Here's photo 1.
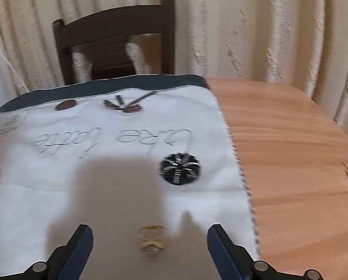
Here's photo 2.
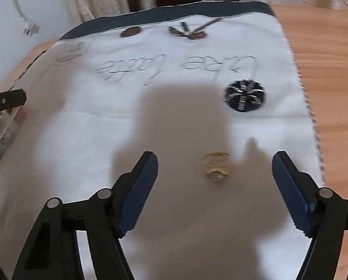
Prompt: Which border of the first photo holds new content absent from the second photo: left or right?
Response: right

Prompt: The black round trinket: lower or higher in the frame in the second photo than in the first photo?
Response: higher

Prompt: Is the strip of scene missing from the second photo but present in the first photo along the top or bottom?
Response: top

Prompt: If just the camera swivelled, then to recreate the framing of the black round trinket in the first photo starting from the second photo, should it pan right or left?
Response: right

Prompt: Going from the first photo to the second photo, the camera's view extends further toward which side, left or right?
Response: left

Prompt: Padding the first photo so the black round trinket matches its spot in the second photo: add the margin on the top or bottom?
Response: bottom

